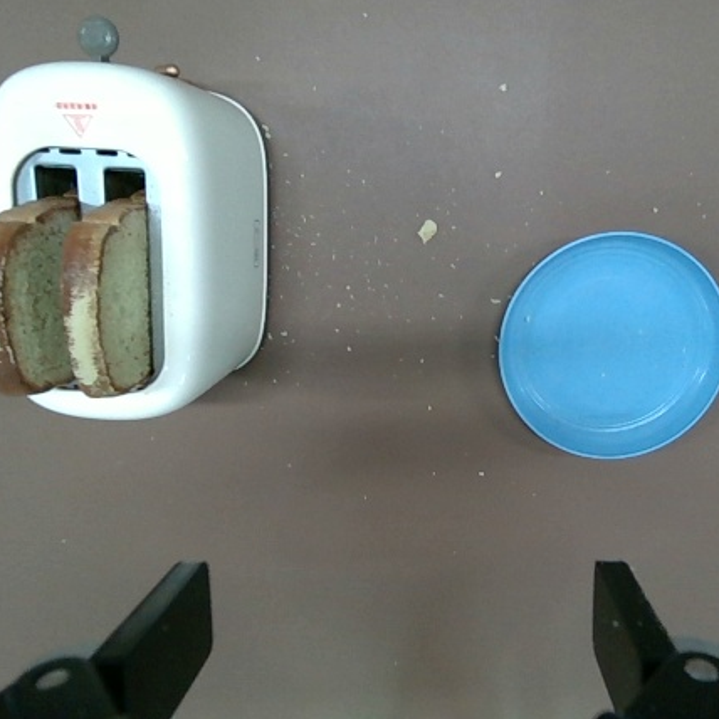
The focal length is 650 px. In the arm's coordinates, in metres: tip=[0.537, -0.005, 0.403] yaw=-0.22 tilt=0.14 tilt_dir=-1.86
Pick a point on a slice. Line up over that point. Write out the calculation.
Slice: pixel (12, 262)
Going straight down, the gripper lands at: (437, 294)
Gap right in the picture: about -0.215 m
Gap up in the picture: about 0.059 m
Picture right, in the arm's axes = (cos(yaw), sin(yaw)) = (cos(-0.22), sin(-0.22)) = (0.976, -0.218)
Picture up, in the arm's axes = (-sin(yaw), cos(yaw)) = (0.218, 0.976)
Move = gap right * picture right + gap up * picture up = -0.215 * (0.976, -0.218) + 0.059 * (0.218, 0.976) = (-0.197, 0.104) m
Goal = tip + move = (0.537, -0.005) + (-0.197, 0.104) = (0.340, 0.099) m
Length of the move = sqrt((-0.197)^2 + 0.104^2) = 0.223 m
Lined up before the move (within 0.02 m)? 0.223 >= 0.02, so no
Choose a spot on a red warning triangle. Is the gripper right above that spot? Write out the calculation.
Red warning triangle: pixel (79, 121)
Going straight down, the gripper lands at: (437, 294)
Gap right in the picture: about -0.204 m
Gap up in the picture: about 0.135 m
Picture right, in the arm's axes = (cos(yaw), sin(yaw)) = (cos(-0.22), sin(-0.22)) = (0.976, -0.218)
Picture up, in the arm's axes = (-sin(yaw), cos(yaw)) = (0.218, 0.976)
Move = gap right * picture right + gap up * picture up = -0.204 * (0.976, -0.218) + 0.135 * (0.218, 0.976) = (-0.170, 0.176) m
Goal = tip + move = (0.537, -0.005) + (-0.170, 0.176) = (0.367, 0.171) m
Length of the move = sqrt((-0.170)^2 + 0.176^2) = 0.245 m
Lined up (within 0.02 m)? 0.245 >= 0.02, so no
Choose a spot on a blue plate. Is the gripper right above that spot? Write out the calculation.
Blue plate: pixel (617, 326)
Going straight down, the gripper lands at: (437, 294)
Gap right in the picture: about 0.155 m
Gap up in the picture: about -0.030 m
Picture right, in the arm's axes = (cos(yaw), sin(yaw)) = (cos(-0.22), sin(-0.22)) = (0.976, -0.218)
Picture up, in the arm's axes = (-sin(yaw), cos(yaw)) = (0.218, 0.976)
Move = gap right * picture right + gap up * picture up = 0.155 * (0.976, -0.218) + (-0.030) * (0.218, 0.976) = (0.145, -0.063) m
Goal = tip + move = (0.537, -0.005) + (0.145, -0.063) = (0.682, -0.068) m
Length of the move = sqrt(0.145^2 + (-0.063)^2) = 0.158 m
Lined up (within 0.02 m)? 0.158 >= 0.02, so no
